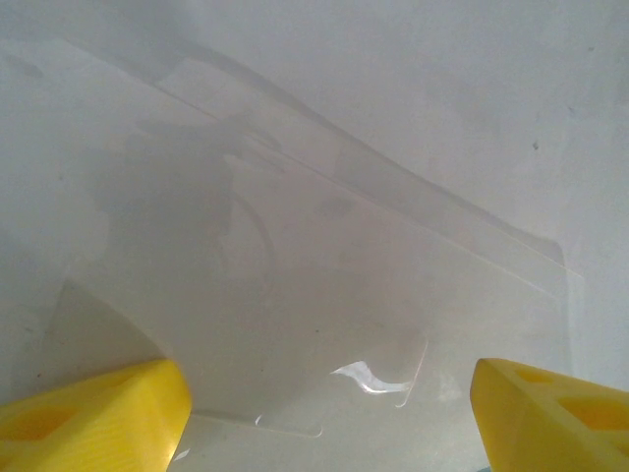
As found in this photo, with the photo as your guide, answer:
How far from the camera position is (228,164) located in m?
0.087

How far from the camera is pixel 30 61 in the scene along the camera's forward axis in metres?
0.072

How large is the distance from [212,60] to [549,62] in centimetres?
10.0

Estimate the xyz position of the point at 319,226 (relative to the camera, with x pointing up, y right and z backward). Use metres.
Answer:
(0.002, 0.001, -0.096)

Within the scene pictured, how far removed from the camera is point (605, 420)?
0.070m

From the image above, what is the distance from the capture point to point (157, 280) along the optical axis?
0.277ft

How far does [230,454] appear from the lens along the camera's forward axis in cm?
9.5

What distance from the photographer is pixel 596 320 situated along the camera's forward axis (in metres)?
0.135

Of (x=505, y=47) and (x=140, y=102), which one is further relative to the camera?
(x=505, y=47)

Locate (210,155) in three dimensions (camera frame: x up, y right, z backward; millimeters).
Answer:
(18, -23, -85)

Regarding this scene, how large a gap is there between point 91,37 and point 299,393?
0.092 meters

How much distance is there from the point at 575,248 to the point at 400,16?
0.094m

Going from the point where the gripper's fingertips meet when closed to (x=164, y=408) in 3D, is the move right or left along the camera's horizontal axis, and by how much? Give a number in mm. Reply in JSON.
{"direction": "left", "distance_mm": 35}

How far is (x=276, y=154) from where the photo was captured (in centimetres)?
9.0

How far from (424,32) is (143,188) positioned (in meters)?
0.079

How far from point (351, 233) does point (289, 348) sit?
0.108ft

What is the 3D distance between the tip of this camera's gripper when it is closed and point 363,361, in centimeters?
1.6

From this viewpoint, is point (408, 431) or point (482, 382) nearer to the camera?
point (482, 382)

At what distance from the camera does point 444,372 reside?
0.376 ft

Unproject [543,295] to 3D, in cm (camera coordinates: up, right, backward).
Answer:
(-2.0, 7.4, -12.5)

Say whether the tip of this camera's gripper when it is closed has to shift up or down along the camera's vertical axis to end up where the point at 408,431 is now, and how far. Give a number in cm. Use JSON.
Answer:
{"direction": "down", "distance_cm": 2.3}

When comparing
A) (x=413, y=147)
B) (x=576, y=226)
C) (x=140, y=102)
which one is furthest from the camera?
(x=576, y=226)

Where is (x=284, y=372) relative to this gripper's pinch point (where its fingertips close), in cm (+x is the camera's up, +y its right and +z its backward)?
(0.0, -0.9, -0.4)

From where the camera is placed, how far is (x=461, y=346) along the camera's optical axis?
4.56 inches

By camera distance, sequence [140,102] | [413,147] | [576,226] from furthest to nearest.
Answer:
[576,226]
[413,147]
[140,102]

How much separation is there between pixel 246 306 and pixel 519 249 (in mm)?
86
